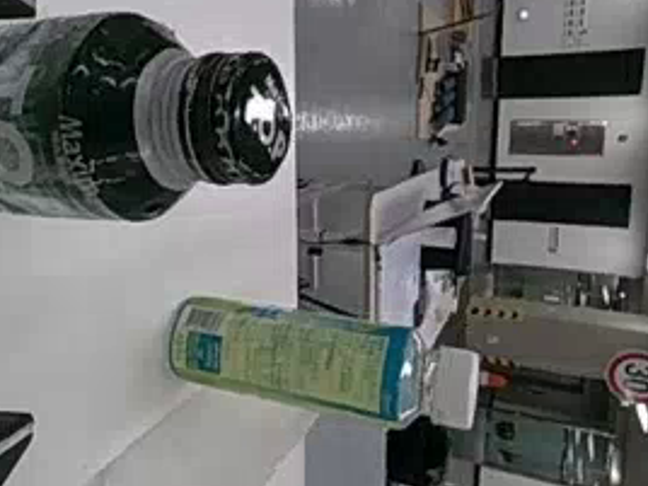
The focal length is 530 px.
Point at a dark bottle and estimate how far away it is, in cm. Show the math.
Location: (32, 119)
Opposite edges: (89, 15), (89, 218)
Size in pixels = 218 − 15 = 203 px
Actual size ≈ 6.0 cm
Depth = focal length × actual size ÷ size in pixels = 530 × 6.0 ÷ 203 = 15.7 cm
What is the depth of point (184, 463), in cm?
27.9
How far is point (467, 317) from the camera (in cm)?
762.8
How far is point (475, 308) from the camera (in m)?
7.647
